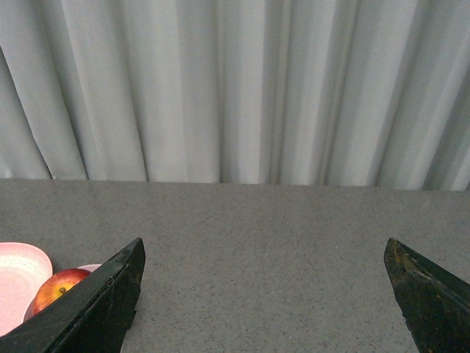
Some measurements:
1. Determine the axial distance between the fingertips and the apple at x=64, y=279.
16.0 cm.
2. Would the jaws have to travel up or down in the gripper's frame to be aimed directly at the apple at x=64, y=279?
Down.
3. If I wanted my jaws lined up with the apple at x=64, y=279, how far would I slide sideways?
Left 21.0 cm.
